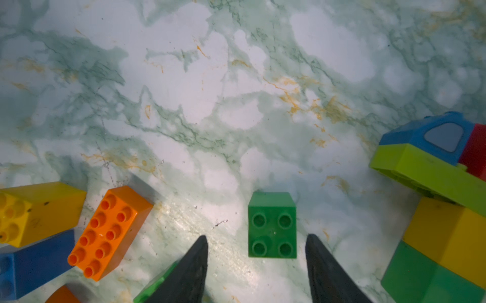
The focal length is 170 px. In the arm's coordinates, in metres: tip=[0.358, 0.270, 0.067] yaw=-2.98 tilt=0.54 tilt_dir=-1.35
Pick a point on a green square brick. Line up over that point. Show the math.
Green square brick: pixel (272, 225)
Spot straight below the gripper: (254, 231)
Error right in the image ≈ 0.012 m
Error up in the image ≈ 0.004 m
Image right, in the arm's axes = (cos(yaw), sin(yaw)) = (cos(-2.98), sin(-2.98)) = (-0.987, -0.161)
Image up, in the arm's axes = (-sin(yaw), cos(yaw)) = (0.161, -0.987)
Move = error right × image right + error up × image up = 0.012 × (-0.987, -0.161) + 0.004 × (0.161, -0.987) = (-0.011, -0.006) m
Goal = tip + move = (0.358, 0.270) + (-0.011, -0.006) = (0.347, 0.264) m
Length of the move = √((-0.011)² + (-0.006)²) = 0.013 m
Lined up to begin with (within 0.02 m)? 0.013 < 0.02, so yes
